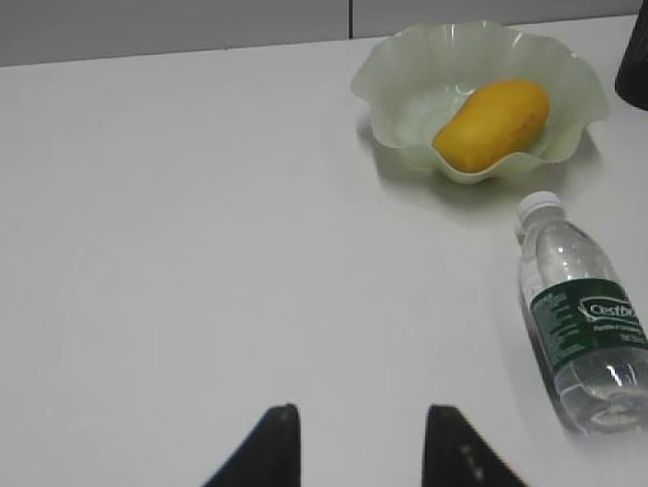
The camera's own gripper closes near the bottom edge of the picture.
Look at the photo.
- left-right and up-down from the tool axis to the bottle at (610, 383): 0.145 m to the right; 0.104 m down
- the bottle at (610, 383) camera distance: 0.355 m
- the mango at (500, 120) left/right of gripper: right
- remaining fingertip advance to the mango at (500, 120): 0.417 m
